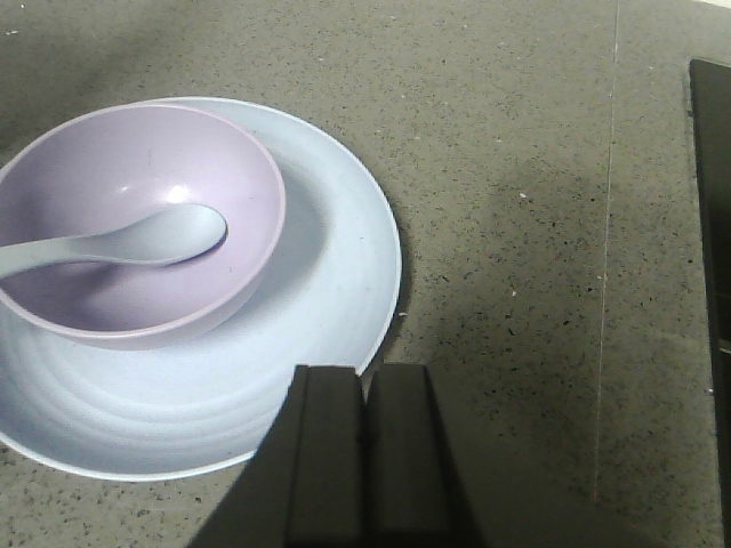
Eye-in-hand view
1. What's the distance from my viewpoint to pixel (589, 241)? Tell me briefly.
Looking through the camera, pixel (589, 241) is about 34.7 cm away.
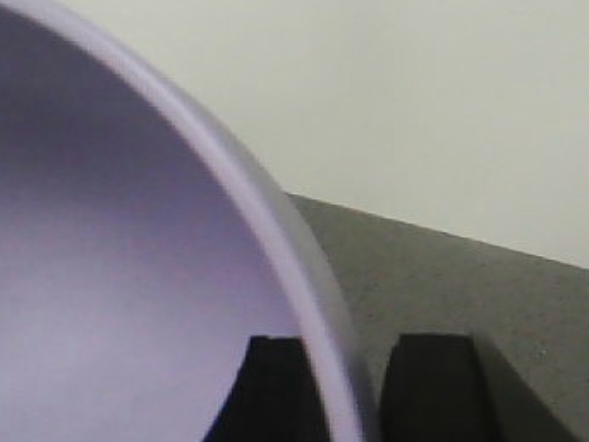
2. What's the distance from my viewpoint to pixel (24, 47)? Tell me briefly.
Looking through the camera, pixel (24, 47) is about 12.4 cm away.
